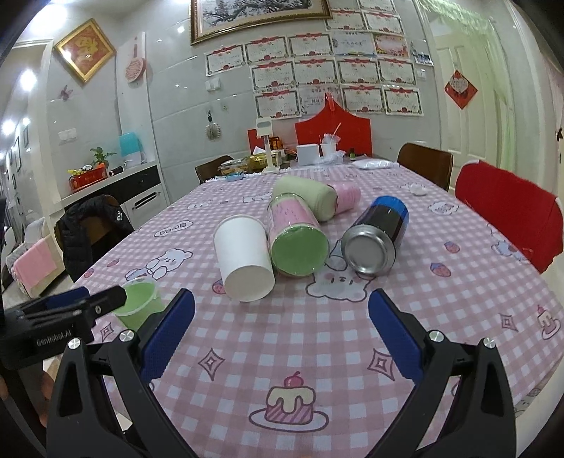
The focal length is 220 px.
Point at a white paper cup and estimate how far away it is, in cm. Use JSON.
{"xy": [244, 259], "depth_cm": 20.7}
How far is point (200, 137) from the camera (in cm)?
131.3
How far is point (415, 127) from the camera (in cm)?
109.5
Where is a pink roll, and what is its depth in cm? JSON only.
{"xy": [347, 197], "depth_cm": 37.9}
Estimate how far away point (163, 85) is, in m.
1.144
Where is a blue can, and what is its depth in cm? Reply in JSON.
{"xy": [379, 236], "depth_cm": 20.2}
